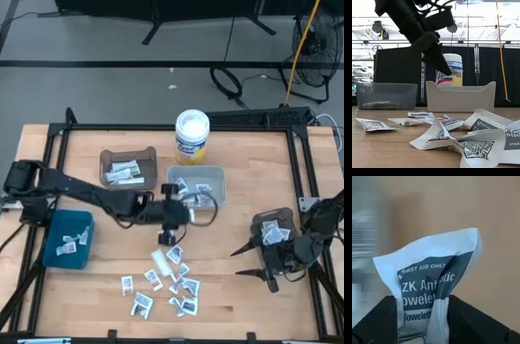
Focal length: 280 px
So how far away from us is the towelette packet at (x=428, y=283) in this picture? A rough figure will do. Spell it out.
four inches
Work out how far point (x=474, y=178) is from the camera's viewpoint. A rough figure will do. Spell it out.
nine inches
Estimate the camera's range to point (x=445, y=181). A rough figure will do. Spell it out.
nine inches
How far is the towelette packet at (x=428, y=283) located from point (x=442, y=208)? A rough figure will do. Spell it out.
five inches
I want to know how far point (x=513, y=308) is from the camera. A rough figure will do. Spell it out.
eight inches
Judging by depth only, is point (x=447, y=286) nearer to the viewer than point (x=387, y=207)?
yep
